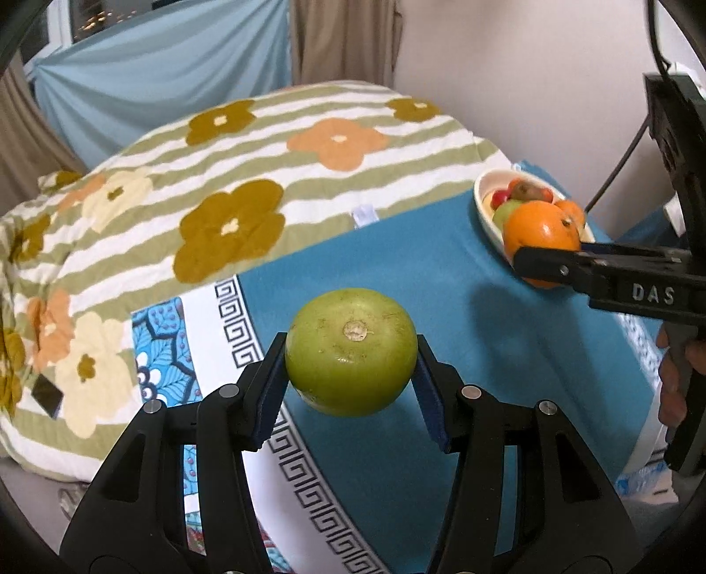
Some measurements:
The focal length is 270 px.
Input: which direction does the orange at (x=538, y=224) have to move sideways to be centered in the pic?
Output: left
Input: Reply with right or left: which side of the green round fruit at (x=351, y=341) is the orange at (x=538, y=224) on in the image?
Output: right
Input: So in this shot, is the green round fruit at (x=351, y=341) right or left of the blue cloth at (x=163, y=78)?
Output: right
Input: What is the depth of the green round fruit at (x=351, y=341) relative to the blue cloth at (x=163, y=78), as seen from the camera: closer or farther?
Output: closer
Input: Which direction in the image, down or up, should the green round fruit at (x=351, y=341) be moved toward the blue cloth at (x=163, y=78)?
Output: up
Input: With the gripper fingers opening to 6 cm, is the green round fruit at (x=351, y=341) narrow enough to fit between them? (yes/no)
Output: yes
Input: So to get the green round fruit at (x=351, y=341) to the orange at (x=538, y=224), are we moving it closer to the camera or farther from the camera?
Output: farther
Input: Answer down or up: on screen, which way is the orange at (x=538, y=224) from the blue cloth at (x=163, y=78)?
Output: down
